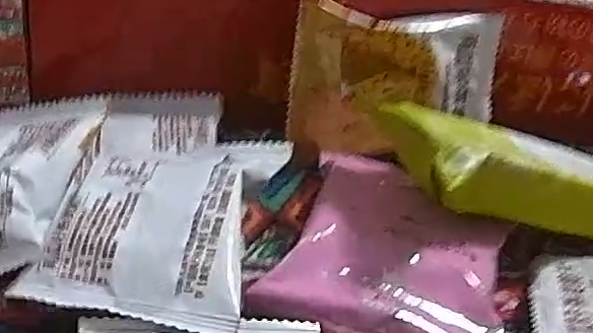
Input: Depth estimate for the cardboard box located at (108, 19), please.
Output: The cardboard box located at (108, 19) has a depth from the camera of 272 mm.
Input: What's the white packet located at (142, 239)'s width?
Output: The width across the white packet located at (142, 239) works out to 55 mm.
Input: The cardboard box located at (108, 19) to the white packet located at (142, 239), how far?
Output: distance from the cardboard box located at (108, 19) to the white packet located at (142, 239) is roughly 100 mm
